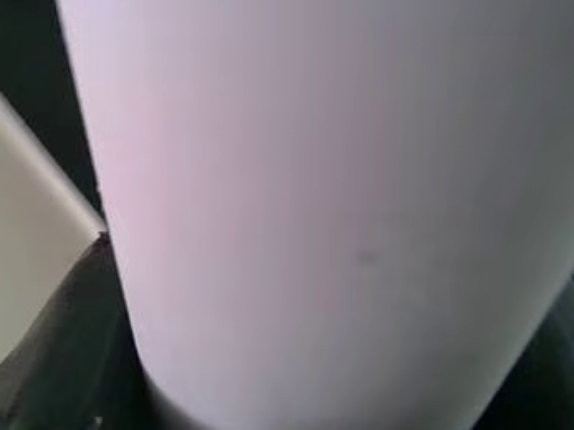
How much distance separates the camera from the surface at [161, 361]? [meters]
Looks like 0.061 m.
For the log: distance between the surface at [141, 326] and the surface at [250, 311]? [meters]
approx 0.013 m
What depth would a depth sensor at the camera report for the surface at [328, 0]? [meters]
I'd say 0.043 m.
